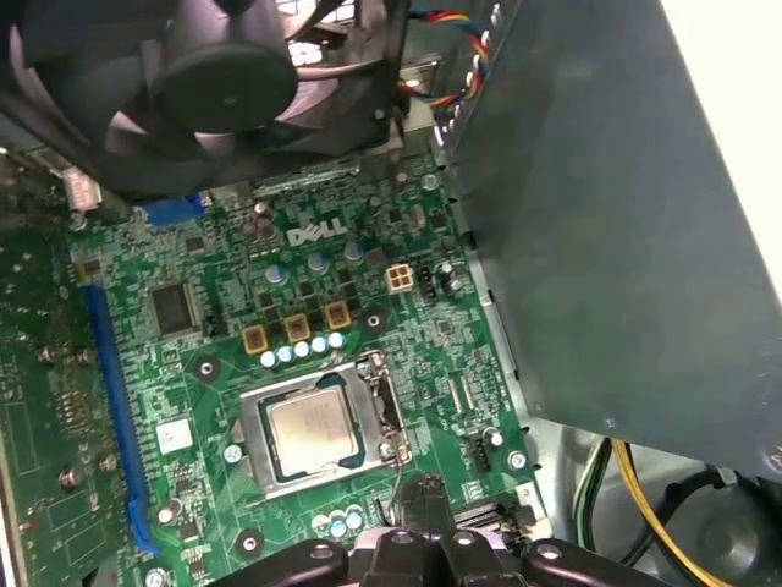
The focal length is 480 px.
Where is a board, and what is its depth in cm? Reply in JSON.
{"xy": [235, 274], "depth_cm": 21.6}
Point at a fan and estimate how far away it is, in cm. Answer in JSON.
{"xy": [169, 98], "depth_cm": 11.9}
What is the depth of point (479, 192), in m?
0.210
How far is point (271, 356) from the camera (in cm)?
20.4
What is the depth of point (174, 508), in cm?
19.7
